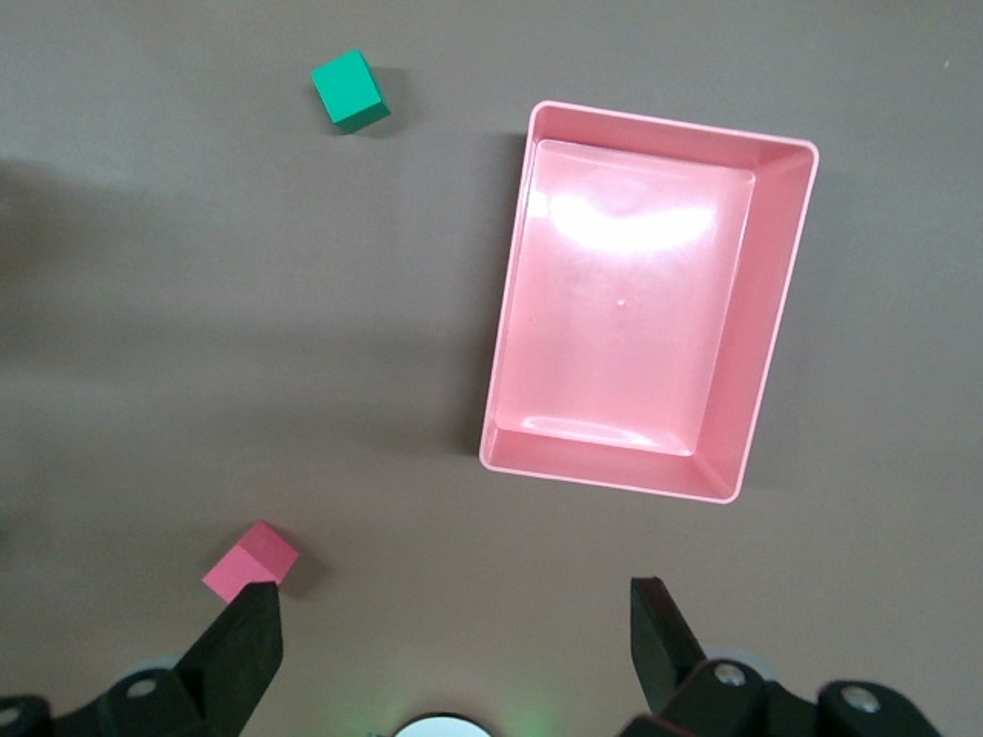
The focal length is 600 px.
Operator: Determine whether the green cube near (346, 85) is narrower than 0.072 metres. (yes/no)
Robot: Yes
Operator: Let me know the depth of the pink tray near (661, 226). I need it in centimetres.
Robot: It's 59.1 centimetres away.
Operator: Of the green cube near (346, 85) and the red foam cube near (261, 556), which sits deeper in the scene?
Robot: It would be the red foam cube.
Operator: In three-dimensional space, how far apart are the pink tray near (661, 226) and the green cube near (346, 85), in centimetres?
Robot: Straight line: 32.4 centimetres.
